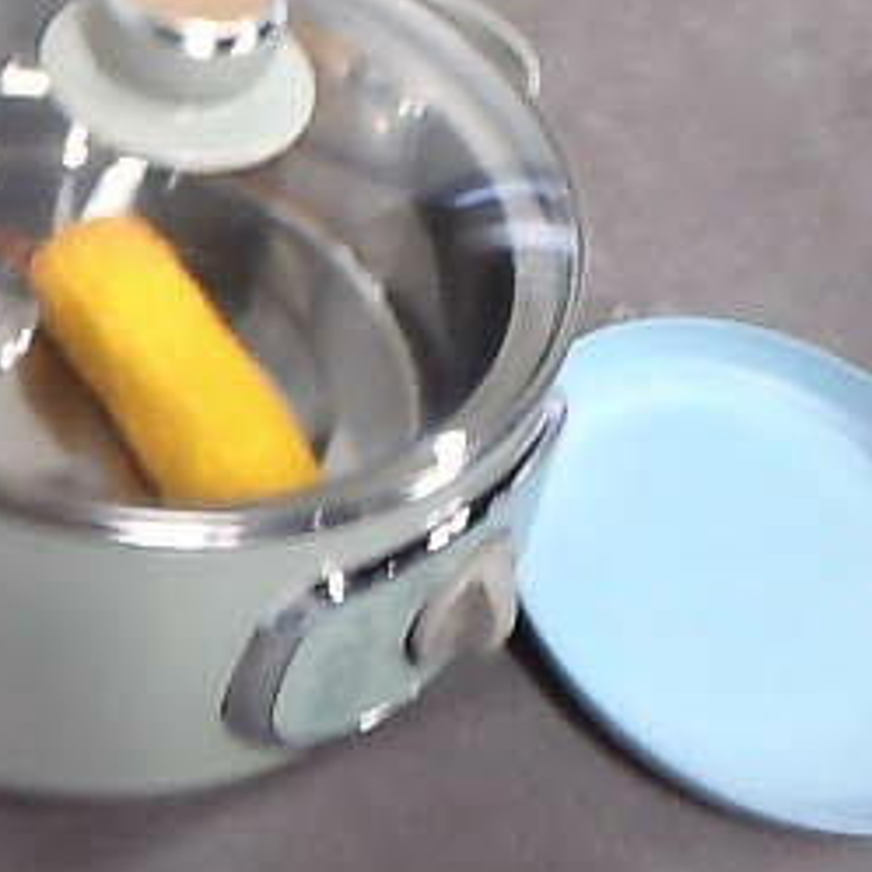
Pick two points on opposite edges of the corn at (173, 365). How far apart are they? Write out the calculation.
Actual size ≈ 4.0 cm
Opposite edges: (110, 409), (225, 330)
Size in pixels = √((225 - 110)² + (409 - 330)²) = 140 px
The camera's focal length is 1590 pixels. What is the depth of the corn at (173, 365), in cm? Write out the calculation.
Depth = focal length × actual size / size in pixels = 1590 × 4.0 / 140 = 45.4 cm
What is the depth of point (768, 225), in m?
0.690
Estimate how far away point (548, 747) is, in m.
0.483
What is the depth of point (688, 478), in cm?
56.6
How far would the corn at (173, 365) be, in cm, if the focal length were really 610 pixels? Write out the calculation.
Depth = focal length × actual size / size in pixels = 610 × 4.0 / 140 = 17.4 cm
